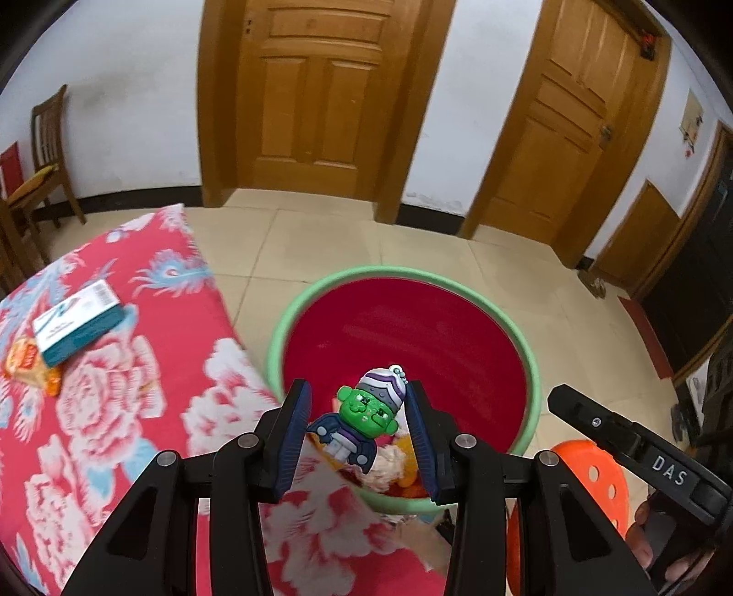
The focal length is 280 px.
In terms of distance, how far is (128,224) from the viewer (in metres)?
0.263

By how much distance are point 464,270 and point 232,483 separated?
1317 millimetres

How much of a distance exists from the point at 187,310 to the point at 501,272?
1.416 meters

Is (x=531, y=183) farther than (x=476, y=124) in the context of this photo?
Yes

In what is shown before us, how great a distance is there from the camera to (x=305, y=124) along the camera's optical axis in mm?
1148

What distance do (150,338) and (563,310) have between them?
1626 mm

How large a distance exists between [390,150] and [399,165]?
126 millimetres

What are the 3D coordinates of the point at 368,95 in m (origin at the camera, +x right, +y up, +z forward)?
(0.037, 1.022, 1.037)

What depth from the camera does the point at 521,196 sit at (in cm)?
139.9

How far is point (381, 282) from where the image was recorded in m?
0.310

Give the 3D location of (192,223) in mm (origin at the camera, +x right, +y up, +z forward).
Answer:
(-814, 434, 1145)

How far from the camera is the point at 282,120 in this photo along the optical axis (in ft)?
3.669

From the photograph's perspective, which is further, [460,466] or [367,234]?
[367,234]

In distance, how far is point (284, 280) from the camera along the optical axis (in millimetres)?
1009

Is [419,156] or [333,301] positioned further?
[419,156]

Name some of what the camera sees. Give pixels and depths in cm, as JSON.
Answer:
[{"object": "red bin", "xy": [274, 339], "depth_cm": 22.6}]

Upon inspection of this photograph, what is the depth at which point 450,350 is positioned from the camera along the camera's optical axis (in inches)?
13.98

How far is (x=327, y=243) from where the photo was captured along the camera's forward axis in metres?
1.184
